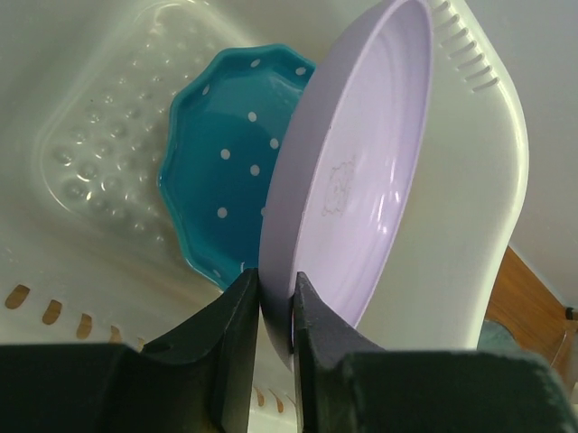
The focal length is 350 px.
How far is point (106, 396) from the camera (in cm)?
3.1
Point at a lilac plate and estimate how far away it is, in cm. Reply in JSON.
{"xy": [348, 158], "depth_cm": 18.8}
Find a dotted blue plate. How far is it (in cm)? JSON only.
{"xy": [231, 115], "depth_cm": 24.6}
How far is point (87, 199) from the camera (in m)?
0.251
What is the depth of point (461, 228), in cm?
29.6
